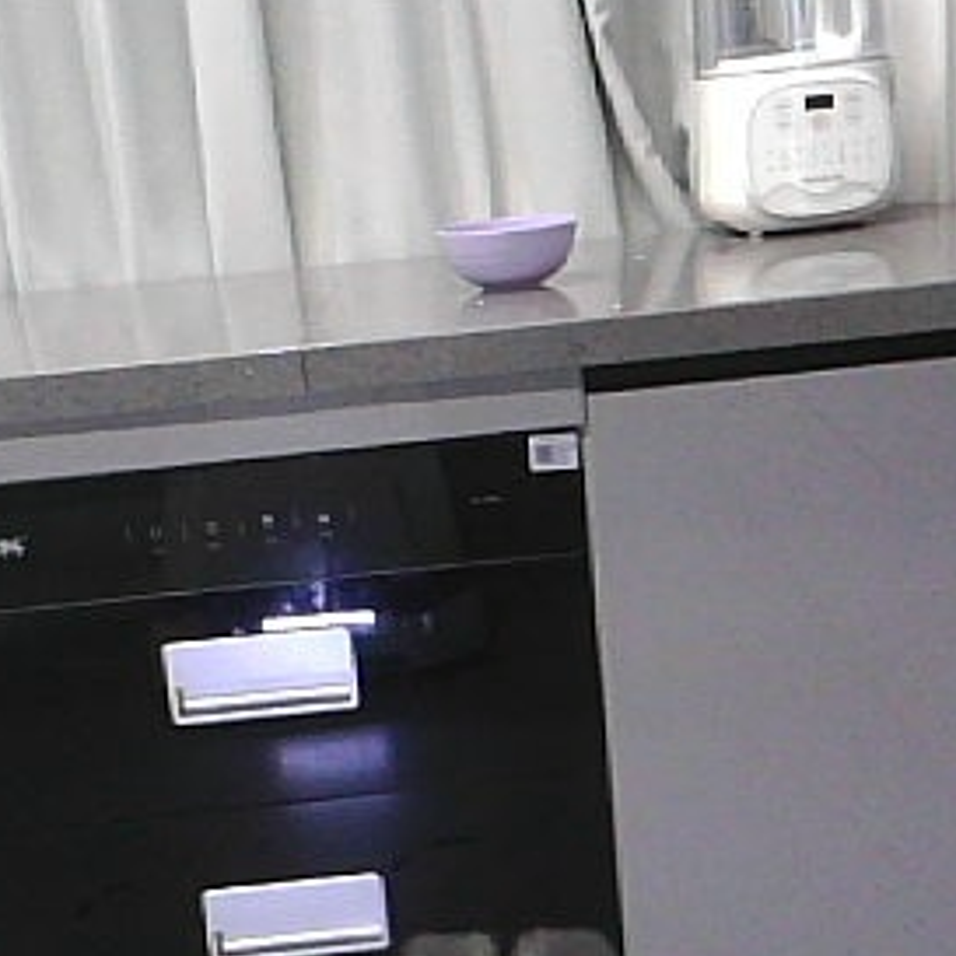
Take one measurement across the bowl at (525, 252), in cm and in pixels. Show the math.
Real size ~ 11.7 cm
Opposite edges: (448, 260), (574, 248)
Apparent size = sqrt((574 - 448)**2 + (260 - 248)**2) = 127 px
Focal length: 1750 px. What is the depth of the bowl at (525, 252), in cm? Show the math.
Distance = focal length * real size / apparent size = 1750 * 11.7 / 127 = 161.2 cm
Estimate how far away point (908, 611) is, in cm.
152.8
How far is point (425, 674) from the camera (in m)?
1.537
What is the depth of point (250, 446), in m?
1.464
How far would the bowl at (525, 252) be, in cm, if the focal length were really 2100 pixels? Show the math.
Distance = focal length * real size / apparent size = 2100 * 11.7 / 127 = 193.5 cm
